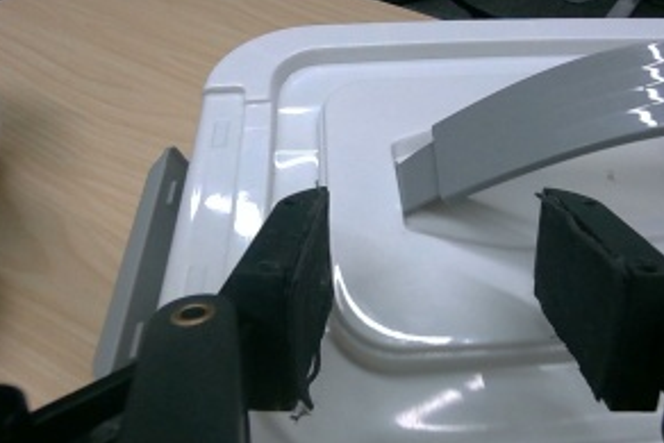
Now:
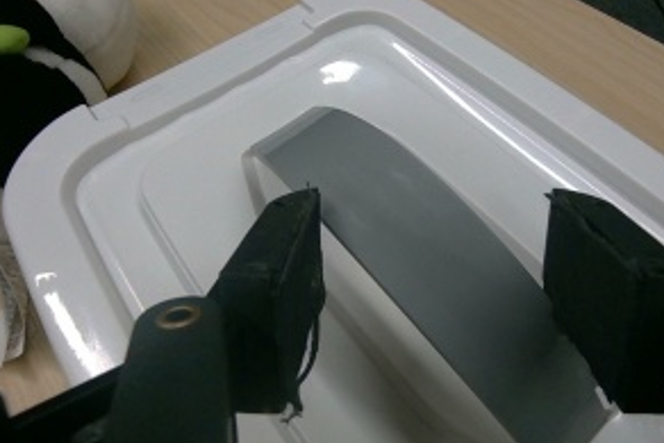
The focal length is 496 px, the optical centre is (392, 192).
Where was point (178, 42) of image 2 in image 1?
[51, 124]
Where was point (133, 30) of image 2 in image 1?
out of view
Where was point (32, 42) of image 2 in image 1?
out of view
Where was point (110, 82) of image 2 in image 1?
out of view
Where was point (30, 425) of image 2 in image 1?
on the gripper
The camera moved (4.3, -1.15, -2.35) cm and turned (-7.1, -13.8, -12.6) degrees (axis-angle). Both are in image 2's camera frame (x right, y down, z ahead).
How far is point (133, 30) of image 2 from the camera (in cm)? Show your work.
In image 1: out of view, so can't triangulate
Estimated depth ≈ 34.2 cm
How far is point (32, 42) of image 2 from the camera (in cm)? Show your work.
In image 1: out of view, so can't triangulate
Estimated depth ≈ 25.5 cm
